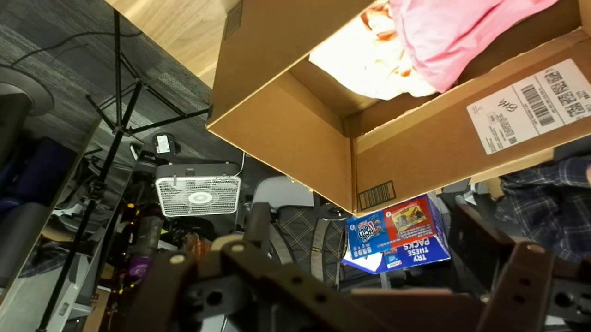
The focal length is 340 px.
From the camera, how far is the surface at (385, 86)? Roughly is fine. The distance from the camera to the surface at (385, 86) comes out to 66cm.
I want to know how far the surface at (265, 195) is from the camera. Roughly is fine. From where the picture was taken, the surface at (265, 195) is about 152cm away.
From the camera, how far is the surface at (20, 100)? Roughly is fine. The picture puts the surface at (20, 100) at a depth of 168cm.
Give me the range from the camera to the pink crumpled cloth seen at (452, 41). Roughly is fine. By my estimate, the pink crumpled cloth seen at (452, 41) is 56cm from the camera.
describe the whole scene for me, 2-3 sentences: The view looks down on a cluttered indoor space, with an open cardboard box holding pink and pale fabric at the upper right. Below it are a printed blue and red carton and a backpack-like item with straps, and a black tripod-style stand and a white slatted unit are on the left. Dark, blurry gripper parts cover much of the bottom edge.
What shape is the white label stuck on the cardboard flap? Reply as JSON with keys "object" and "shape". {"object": "white label", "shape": "rectangular"}
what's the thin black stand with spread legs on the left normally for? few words Holding up equipment, like a camera or light.
